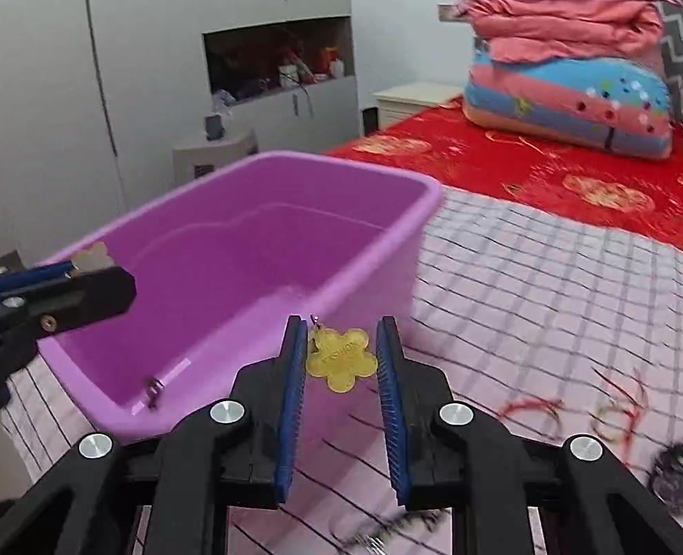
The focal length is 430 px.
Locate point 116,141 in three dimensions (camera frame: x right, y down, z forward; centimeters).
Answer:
(-91.6, -53.4, 149.4)

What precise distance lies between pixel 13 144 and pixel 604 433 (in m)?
1.804

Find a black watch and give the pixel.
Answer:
(682, 469)

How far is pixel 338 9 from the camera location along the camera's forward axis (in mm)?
2089

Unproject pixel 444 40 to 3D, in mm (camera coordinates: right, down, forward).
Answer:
(551, -1234, 1947)

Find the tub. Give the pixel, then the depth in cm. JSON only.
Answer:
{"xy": [261, 261], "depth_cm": 55.0}

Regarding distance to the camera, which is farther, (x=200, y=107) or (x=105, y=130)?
(x=200, y=107)

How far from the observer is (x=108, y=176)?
152.4cm

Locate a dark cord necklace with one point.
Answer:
[379, 531]

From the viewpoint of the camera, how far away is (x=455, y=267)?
60.5cm

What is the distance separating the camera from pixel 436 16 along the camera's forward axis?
1894mm

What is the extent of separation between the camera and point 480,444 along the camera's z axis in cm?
7.3

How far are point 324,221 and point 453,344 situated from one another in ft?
0.690

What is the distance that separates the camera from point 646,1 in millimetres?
743

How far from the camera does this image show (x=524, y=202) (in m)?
0.772

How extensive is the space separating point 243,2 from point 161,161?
0.844 meters

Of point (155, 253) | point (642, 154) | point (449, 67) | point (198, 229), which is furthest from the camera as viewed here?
point (449, 67)

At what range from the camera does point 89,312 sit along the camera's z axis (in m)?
0.127

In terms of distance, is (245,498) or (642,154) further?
(642,154)

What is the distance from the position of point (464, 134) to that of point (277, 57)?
1608 mm
